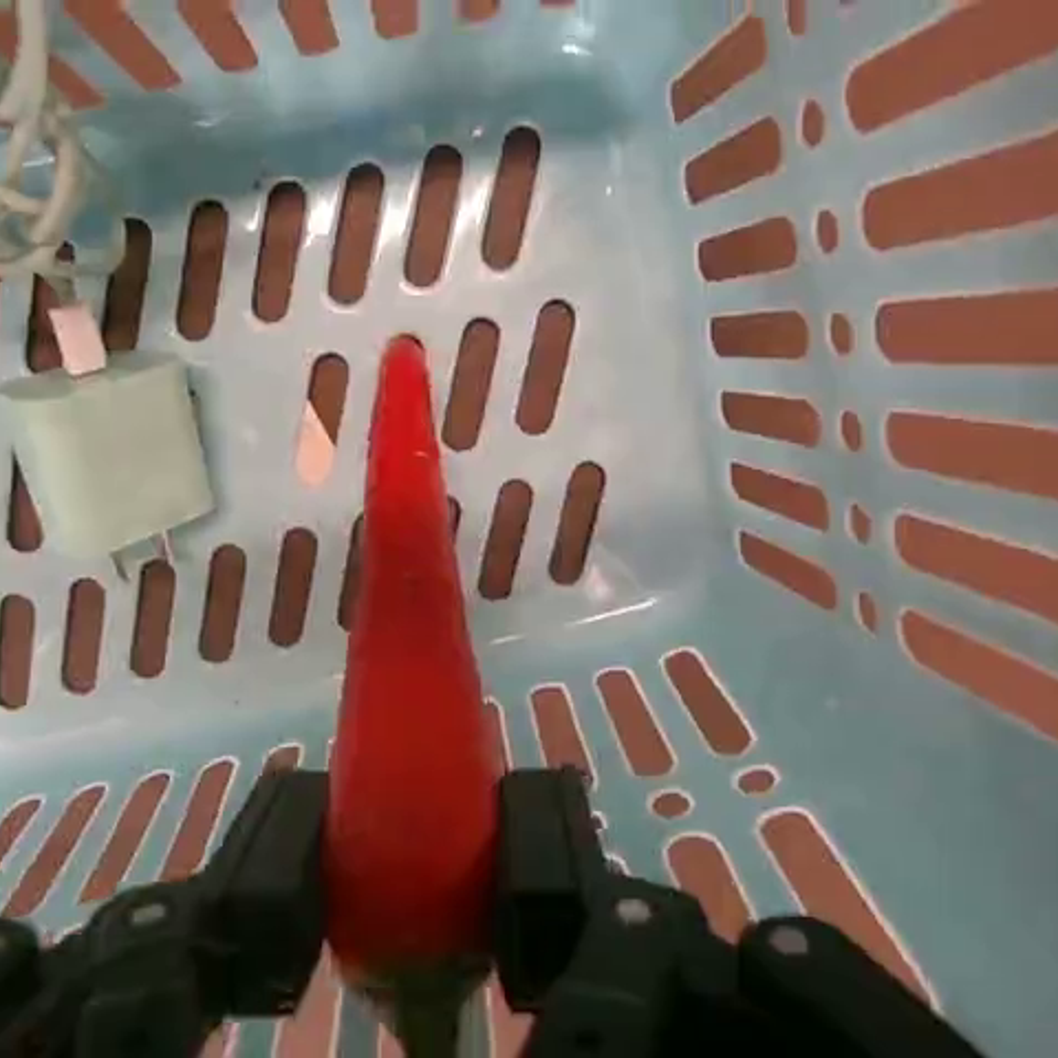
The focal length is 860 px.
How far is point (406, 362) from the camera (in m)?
0.237
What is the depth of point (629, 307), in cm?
24.4
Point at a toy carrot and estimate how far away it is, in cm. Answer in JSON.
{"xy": [408, 662], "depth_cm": 14.1}
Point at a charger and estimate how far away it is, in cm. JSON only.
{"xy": [113, 459], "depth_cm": 21.7}
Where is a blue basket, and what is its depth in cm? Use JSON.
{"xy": [911, 552], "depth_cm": 16.1}
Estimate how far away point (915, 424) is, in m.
0.150
